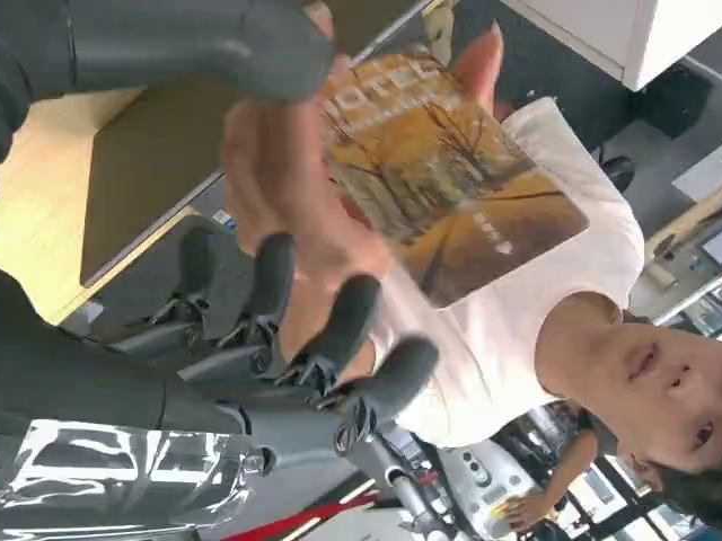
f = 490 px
measured distance the surface at (7, 212) to the surface at (63, 278) (millimetres): 135
the surface at (63, 278) depth from viewpoint (millimetres): 602
depth to the surface at (7, 212) (millimetres): 489
lens-to-surface at (56, 130) distance (millimetres): 455
camera-to-surface at (40, 223) distance (millimetres): 522
